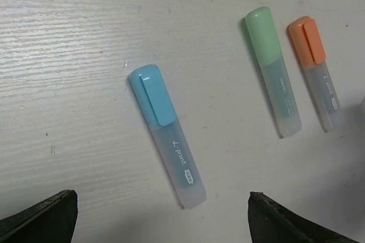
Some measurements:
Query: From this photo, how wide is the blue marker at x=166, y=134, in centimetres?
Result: My estimate is 2.3 centimetres.
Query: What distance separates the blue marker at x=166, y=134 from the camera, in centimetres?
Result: 23.5 centimetres.
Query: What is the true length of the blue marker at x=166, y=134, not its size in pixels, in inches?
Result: About 4.7 inches.
